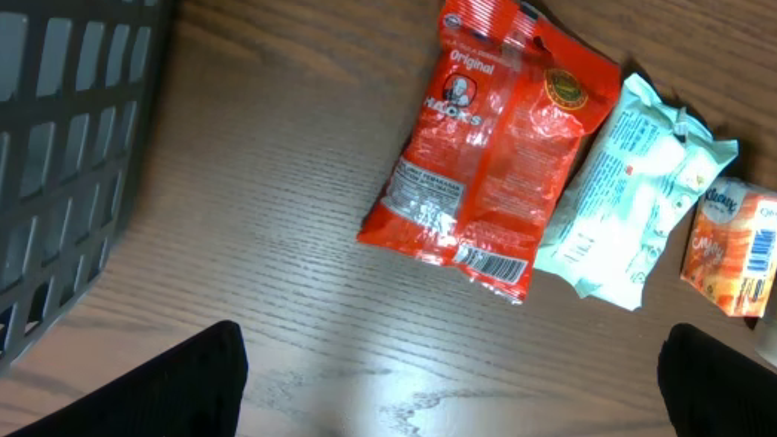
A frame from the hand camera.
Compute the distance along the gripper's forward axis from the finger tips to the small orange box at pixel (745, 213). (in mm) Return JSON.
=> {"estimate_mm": 165}
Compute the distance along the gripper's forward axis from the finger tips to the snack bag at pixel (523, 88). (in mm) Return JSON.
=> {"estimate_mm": 182}
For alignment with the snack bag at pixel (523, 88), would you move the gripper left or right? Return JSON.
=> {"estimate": "right"}
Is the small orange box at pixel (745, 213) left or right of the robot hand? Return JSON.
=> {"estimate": "right"}
